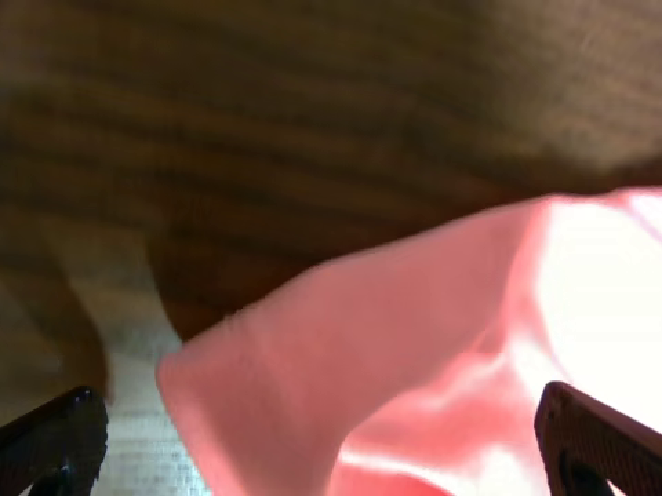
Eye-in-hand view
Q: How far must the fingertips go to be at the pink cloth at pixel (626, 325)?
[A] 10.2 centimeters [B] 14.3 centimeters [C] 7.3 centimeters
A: [A]
